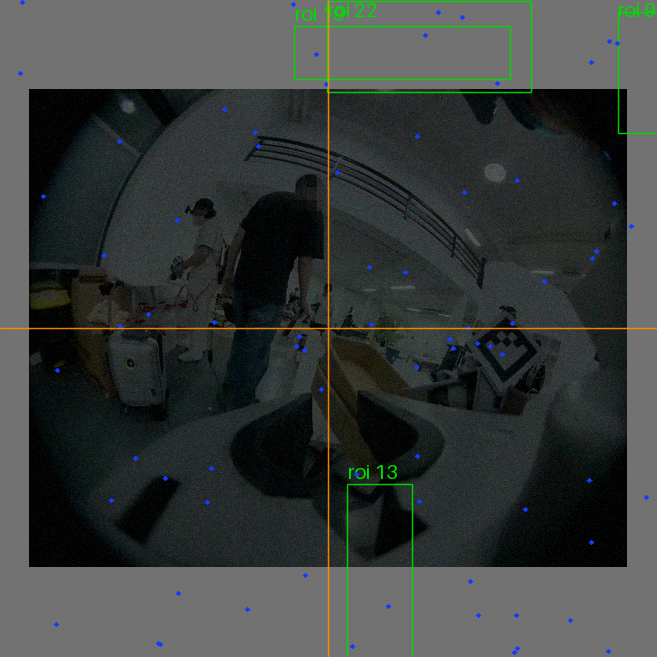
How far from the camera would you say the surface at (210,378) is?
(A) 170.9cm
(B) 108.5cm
B
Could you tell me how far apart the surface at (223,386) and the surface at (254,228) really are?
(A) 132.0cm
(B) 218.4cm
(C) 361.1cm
A
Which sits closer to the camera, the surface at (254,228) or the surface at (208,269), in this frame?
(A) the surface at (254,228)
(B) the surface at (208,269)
A
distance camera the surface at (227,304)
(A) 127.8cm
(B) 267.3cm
A
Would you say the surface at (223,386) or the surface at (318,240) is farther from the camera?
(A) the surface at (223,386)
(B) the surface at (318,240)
A
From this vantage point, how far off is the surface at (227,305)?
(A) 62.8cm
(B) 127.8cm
B
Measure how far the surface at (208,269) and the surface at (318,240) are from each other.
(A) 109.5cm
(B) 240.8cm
A
